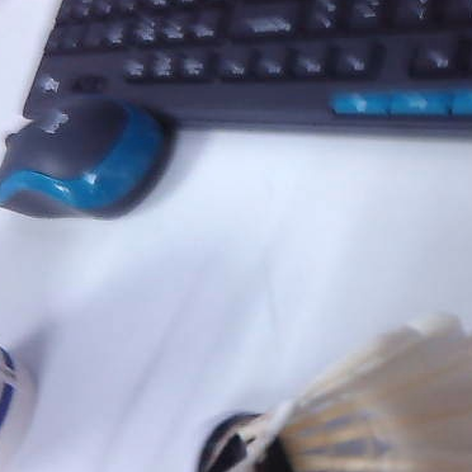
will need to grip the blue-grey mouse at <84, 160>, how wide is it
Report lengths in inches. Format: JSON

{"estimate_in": 2.0}

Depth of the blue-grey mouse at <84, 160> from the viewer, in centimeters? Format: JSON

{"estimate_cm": 23.9}

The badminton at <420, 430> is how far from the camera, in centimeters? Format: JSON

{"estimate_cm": 12.9}

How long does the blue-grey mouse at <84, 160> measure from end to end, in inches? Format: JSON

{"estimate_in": 2.9}

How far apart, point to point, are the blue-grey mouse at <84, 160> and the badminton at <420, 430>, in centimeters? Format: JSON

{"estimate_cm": 17.6}

